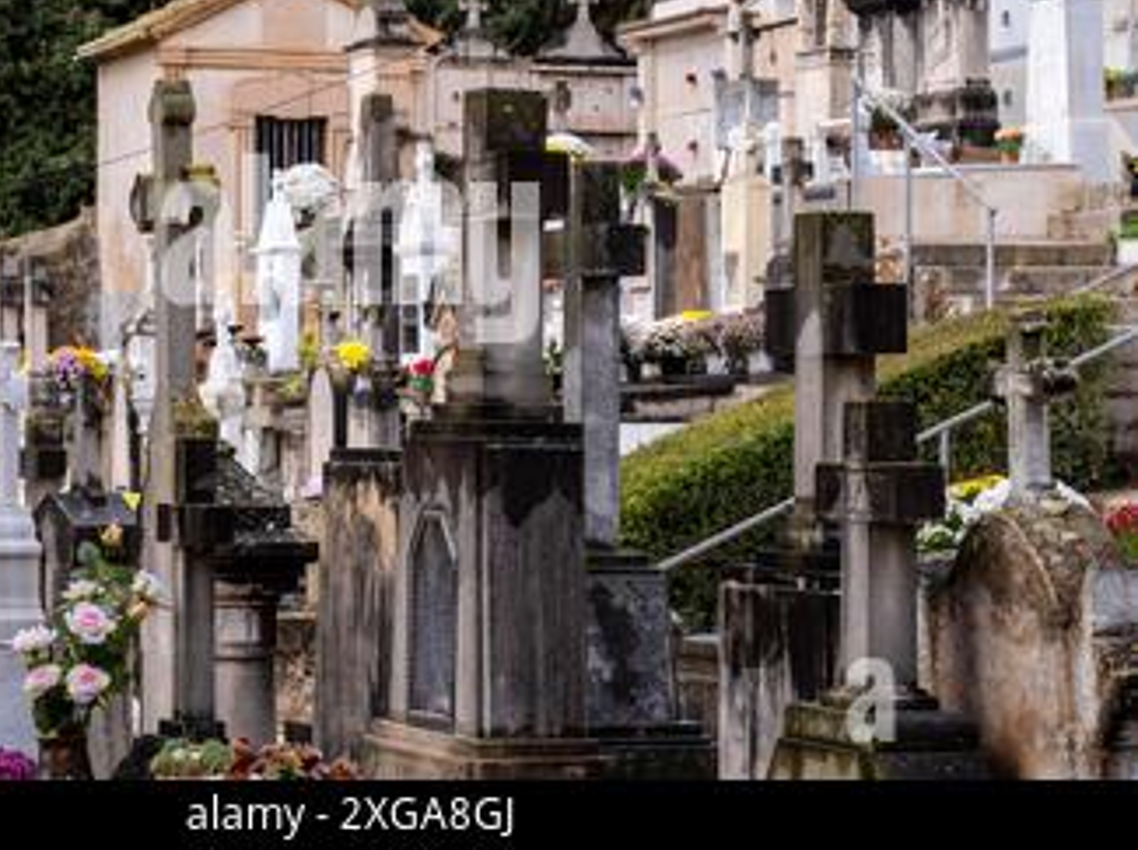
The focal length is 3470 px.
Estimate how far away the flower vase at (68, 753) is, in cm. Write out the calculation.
Edge pixels: (39, 753), (89, 753)
Actual size ~ 19.0 cm
Size in pixels = 89 - 39 = 50 px
Distance from the camera = focal length * actual size / size in pixels = 3470 * 19.0 / 50 = 1318.6 cm
